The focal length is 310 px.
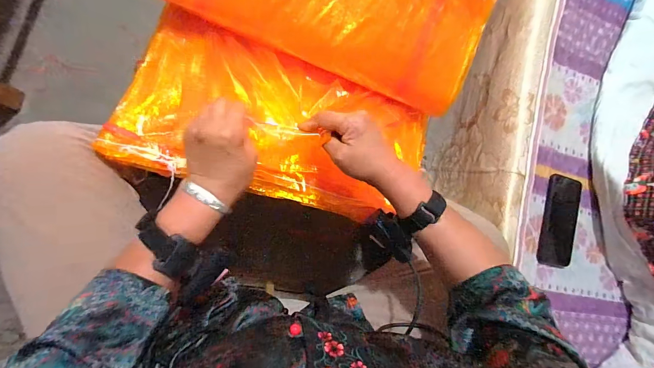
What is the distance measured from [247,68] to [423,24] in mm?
265

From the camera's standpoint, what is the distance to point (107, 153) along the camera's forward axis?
373 millimetres

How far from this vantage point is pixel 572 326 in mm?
568

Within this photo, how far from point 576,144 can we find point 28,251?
83.8 centimetres

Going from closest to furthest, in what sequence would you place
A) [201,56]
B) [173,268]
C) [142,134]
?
[173,268], [142,134], [201,56]

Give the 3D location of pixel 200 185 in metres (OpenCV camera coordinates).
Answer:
(-0.128, 0.001, 0.311)

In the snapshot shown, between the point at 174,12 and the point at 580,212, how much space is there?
0.783m

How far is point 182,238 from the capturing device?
298 millimetres

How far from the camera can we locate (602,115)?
582 mm

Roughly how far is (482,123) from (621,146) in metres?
0.238

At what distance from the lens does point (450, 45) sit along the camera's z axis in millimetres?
467

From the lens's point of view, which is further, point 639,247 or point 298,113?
point 639,247

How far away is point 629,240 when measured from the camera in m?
0.532

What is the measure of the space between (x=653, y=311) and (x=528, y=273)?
0.231 m

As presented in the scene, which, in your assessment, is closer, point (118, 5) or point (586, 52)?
point (586, 52)

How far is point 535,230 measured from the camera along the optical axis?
55.2 cm

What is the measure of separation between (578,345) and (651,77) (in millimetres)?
515

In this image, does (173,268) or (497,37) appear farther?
(497,37)

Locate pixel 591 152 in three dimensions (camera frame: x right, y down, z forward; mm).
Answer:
(501, -59, 582)

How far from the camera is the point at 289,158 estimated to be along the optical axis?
415 mm

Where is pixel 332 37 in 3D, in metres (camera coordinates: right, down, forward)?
(0.009, -0.210, 0.442)

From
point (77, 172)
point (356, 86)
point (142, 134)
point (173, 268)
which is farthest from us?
point (356, 86)

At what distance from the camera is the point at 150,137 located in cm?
39.1
